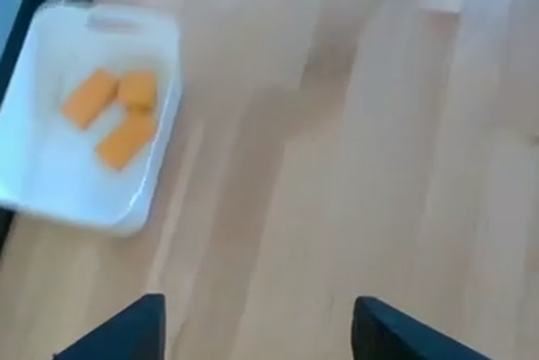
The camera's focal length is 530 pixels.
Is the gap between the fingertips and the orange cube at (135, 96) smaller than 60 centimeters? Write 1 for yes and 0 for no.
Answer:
1
